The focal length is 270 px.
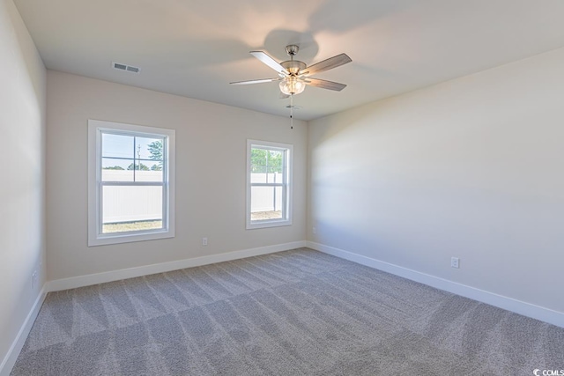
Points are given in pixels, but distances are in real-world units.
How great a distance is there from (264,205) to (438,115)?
3278 mm

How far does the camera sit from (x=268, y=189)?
17.6 ft

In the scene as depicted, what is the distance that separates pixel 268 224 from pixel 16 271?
11.8ft

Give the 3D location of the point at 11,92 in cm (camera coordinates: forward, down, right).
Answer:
(200, -71, -202)

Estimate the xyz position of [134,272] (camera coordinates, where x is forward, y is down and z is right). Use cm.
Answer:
(382, 121, -211)

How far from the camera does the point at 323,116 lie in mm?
5309

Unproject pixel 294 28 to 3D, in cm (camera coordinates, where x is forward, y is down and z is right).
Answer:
(233, -139, 11)

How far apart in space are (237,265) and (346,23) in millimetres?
3646

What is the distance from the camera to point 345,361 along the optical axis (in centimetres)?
208

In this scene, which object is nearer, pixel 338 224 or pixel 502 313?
pixel 502 313

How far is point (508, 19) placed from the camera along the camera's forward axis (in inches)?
86.0

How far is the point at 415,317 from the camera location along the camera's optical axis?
2773mm

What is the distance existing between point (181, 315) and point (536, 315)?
3.64 m

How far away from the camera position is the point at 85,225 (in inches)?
137

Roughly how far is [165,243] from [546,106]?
4.97 meters

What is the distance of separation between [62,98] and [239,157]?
2531 mm

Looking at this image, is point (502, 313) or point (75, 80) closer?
point (502, 313)

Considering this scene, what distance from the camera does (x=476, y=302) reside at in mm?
3135

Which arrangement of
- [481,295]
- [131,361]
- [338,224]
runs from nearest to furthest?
[131,361] → [481,295] → [338,224]

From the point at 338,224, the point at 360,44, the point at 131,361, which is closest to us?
the point at 131,361

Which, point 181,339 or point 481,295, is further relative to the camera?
point 481,295

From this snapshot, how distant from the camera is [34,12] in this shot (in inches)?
86.0

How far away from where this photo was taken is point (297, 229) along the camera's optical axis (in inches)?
223
